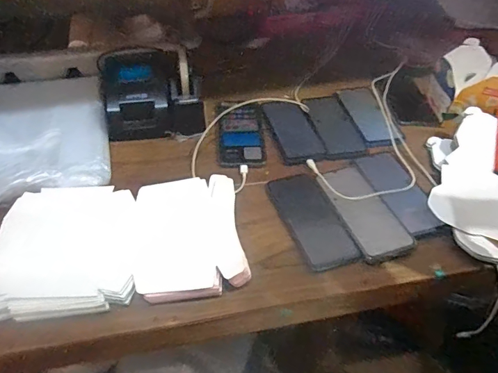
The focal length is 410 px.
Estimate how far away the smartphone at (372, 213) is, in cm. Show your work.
Edge pixels: (339, 169), (394, 257)
Actual size across the line of sight ≈ 15.9 cm
Size in the image = √((394 - 339)² + (257 - 169)²) = 104 px
Depth = focal length · actual size / size in the image = 410 · 15.9 / 104 = 62.7 cm
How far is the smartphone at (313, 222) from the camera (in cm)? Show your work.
Edge pixels: (286, 177), (339, 267)
Actual size across the line of sight ≈ 15.6 cm
Size in the image = √((339 - 286)² + (267 - 177)²) = 104 px
Depth = focal length · actual size / size in the image = 410 · 15.6 / 104 = 61.5 cm
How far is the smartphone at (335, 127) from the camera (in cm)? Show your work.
Edge pixels: (321, 97), (350, 158)
Actual size across the line of sight ≈ 12.6 cm
Size in the image = √((350 - 321)² + (158 - 97)²) = 68 px
Depth = focal length · actual size / size in the image = 410 · 12.6 / 68 = 76.0 cm
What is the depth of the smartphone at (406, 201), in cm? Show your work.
Edge pixels: (369, 155), (433, 233)
Actual size across the line of sight ≈ 16.1 cm
Size in the image = √((433 - 369)² + (233 - 155)²) = 101 px
Depth = focal length · actual size / size in the image = 410 · 16.1 / 101 = 65.4 cm
